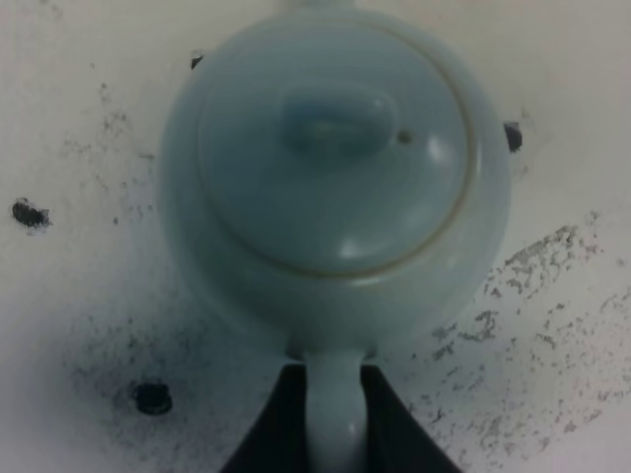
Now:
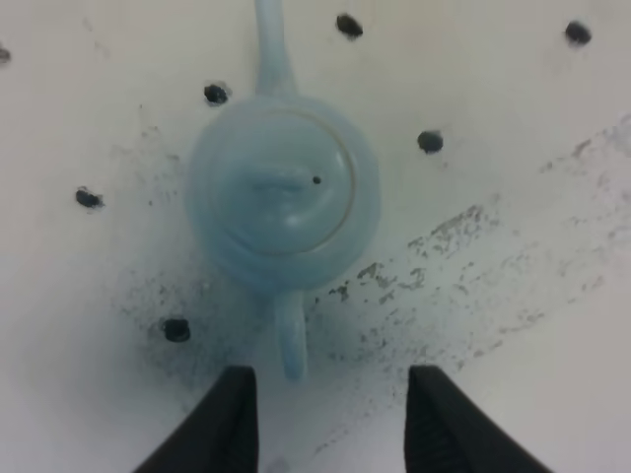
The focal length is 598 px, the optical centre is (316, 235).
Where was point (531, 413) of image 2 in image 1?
out of view
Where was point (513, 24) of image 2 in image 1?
out of view
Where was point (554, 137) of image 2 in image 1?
out of view
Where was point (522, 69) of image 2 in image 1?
out of view
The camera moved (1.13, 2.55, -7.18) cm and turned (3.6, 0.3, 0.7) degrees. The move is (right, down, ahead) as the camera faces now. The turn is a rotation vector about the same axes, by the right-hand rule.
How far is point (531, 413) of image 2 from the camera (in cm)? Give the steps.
Match in image 1: out of view, so can't triangulate
Depth by eye ≈ 25.5 cm
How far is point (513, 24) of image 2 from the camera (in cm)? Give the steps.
Match in image 1: out of view, so can't triangulate
Depth by eye ≈ 26.9 cm
